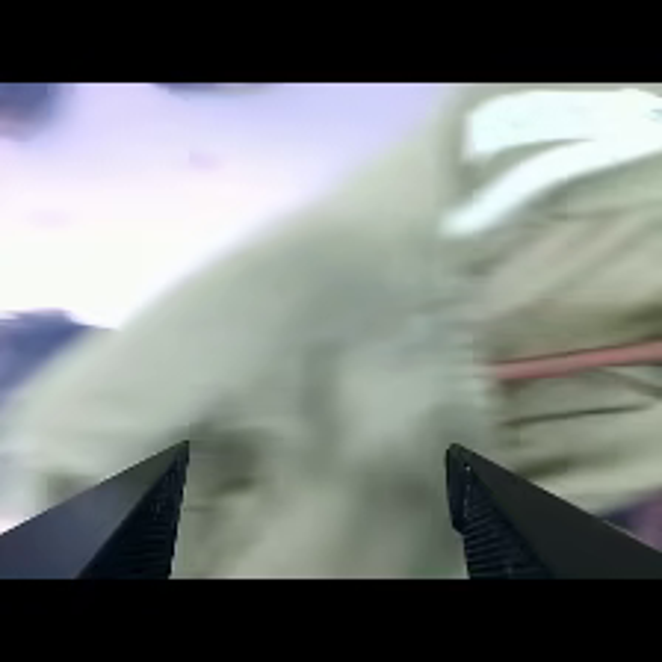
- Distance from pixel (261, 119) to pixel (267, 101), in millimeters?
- 11 mm
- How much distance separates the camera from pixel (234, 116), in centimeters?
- 39.1 cm
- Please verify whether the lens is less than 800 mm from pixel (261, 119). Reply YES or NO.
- YES
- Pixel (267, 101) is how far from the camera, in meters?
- 0.395 m
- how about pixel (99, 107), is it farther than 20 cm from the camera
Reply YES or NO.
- YES
